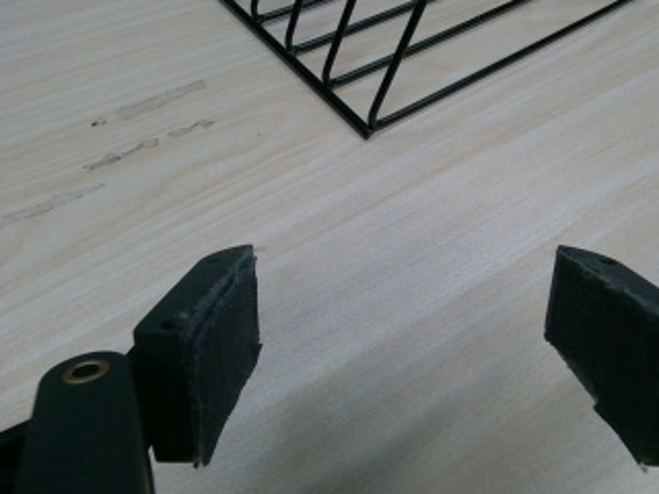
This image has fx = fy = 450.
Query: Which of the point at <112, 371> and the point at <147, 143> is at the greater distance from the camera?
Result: I think the point at <147, 143>.
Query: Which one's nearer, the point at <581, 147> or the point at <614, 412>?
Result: The point at <614, 412> is closest.
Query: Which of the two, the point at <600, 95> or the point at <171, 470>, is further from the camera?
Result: The point at <600, 95> is deeper.
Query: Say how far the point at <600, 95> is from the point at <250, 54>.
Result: My estimate is 0.164 m.
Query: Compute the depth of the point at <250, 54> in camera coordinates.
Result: That's 0.217 m.
